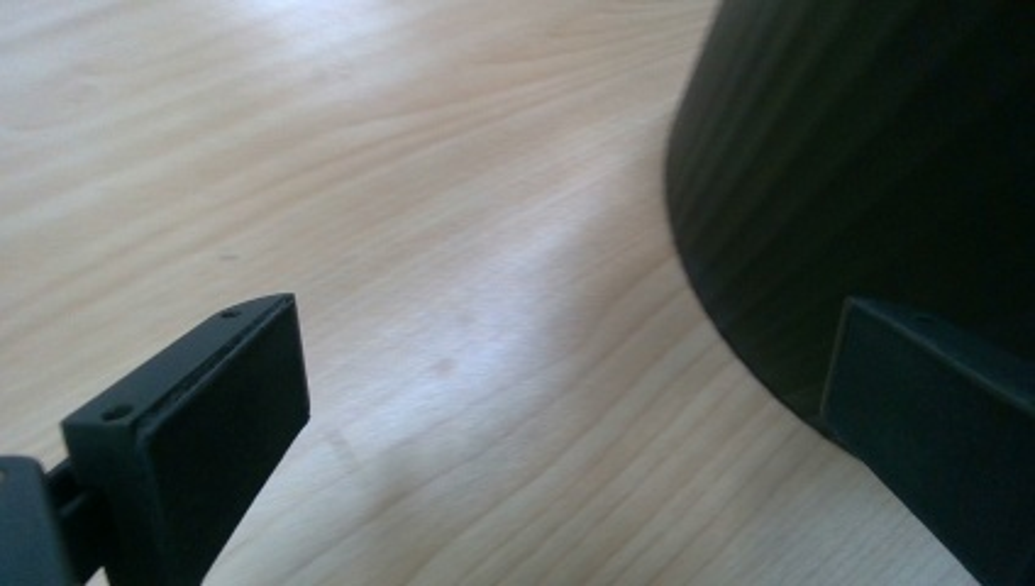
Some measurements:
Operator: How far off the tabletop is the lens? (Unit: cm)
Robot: 15.4
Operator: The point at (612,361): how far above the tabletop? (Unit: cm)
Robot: 0.0
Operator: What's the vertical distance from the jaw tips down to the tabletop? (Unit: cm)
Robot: 4.8
